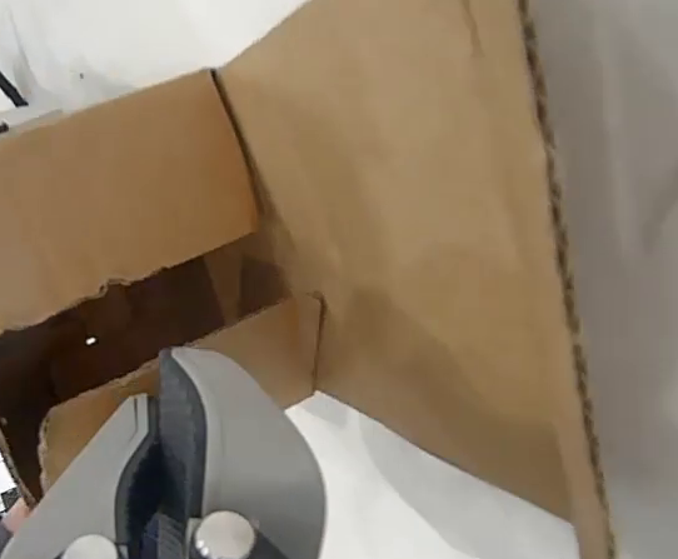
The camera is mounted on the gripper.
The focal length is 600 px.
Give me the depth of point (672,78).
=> roughly 2.6 inches
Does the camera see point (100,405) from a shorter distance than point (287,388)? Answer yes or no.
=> yes
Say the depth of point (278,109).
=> roughly 4.9 inches
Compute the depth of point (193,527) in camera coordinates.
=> roughly 3.2 inches
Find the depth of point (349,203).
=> roughly 4.6 inches
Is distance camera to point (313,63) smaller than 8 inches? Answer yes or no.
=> yes
